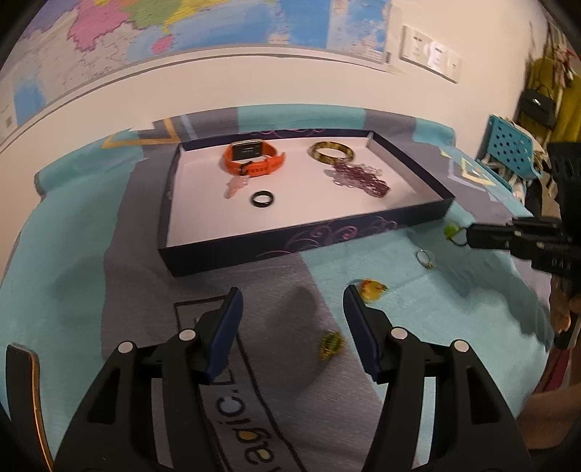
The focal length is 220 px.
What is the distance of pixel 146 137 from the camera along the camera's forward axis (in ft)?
0.915

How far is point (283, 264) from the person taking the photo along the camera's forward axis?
0.551ft

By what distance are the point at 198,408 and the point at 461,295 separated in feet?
0.687

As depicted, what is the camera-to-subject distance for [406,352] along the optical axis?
0.063m

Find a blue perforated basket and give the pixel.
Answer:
(508, 145)

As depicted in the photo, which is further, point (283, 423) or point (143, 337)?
point (143, 337)

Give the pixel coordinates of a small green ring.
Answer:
[451, 230]

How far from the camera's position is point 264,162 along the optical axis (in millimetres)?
236

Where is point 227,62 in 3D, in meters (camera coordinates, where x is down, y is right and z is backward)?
(-0.271, -0.103, -0.266)

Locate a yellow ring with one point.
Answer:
(370, 289)

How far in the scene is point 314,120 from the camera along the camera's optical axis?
369mm

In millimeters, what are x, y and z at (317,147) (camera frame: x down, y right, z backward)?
(-127, 37, -310)

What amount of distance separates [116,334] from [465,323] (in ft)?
0.882

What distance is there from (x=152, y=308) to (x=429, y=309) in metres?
0.207

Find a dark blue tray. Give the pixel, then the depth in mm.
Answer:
(291, 242), 164 mm

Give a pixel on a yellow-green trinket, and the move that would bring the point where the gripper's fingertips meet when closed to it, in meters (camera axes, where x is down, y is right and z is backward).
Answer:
(330, 345), offset (0.034, 0.024, 0.006)

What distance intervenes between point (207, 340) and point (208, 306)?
6.8cm

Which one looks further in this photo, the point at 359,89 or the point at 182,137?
the point at 359,89

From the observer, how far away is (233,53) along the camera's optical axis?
0.842 ft

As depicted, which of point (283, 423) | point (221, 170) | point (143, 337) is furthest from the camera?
point (221, 170)

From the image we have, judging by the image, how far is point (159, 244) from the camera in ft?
0.433

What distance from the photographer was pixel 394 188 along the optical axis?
0.843 ft

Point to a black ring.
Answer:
(262, 199)
